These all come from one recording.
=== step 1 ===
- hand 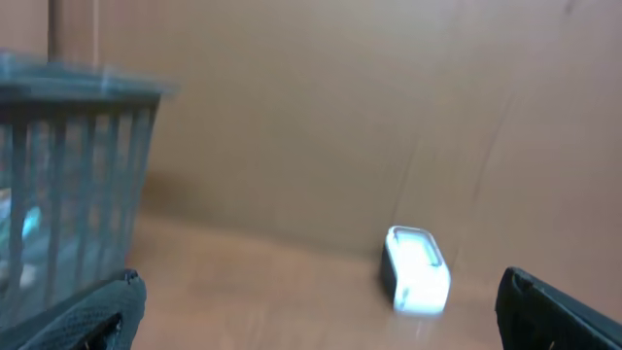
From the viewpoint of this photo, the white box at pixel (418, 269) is 0.511 metres away.
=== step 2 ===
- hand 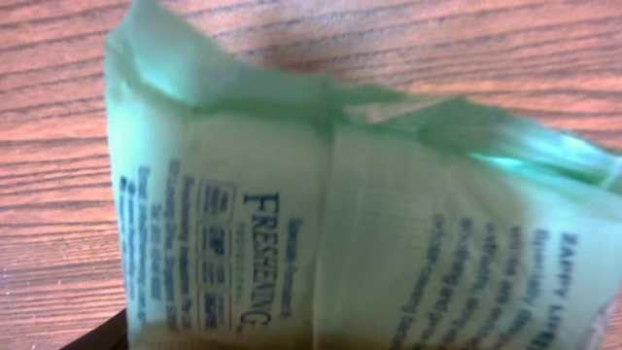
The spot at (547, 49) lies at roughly 0.134 metres from the camera.
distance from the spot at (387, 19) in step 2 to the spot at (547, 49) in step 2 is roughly 0.071 metres
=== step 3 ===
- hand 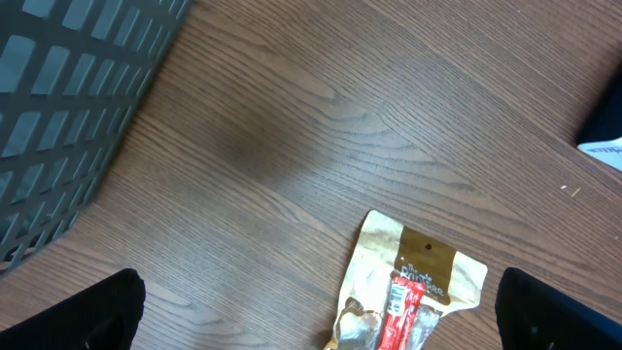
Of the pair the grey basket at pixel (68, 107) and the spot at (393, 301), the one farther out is the spot at (393, 301).
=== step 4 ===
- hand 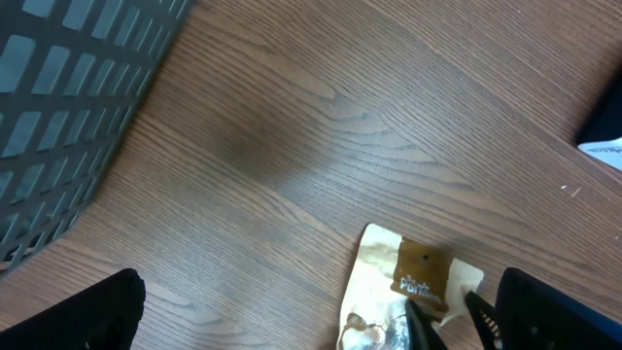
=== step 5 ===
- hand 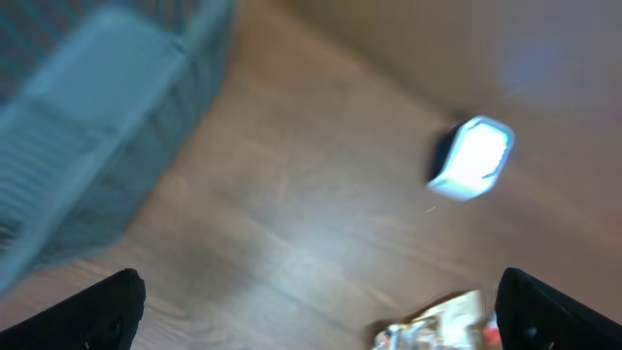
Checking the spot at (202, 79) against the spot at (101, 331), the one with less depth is the spot at (101, 331).
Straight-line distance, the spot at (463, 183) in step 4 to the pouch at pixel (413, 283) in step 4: 0.124 metres.
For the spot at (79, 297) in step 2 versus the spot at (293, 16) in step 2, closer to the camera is the spot at (293, 16) in step 2.
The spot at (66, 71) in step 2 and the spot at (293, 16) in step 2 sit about 0.096 metres from each other.
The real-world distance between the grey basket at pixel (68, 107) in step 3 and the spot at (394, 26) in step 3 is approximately 0.285 metres.
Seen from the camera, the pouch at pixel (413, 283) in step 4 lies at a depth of 0.349 metres.
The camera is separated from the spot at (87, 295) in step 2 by 0.167 metres.
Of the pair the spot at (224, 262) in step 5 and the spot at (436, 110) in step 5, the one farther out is the spot at (436, 110) in step 5.
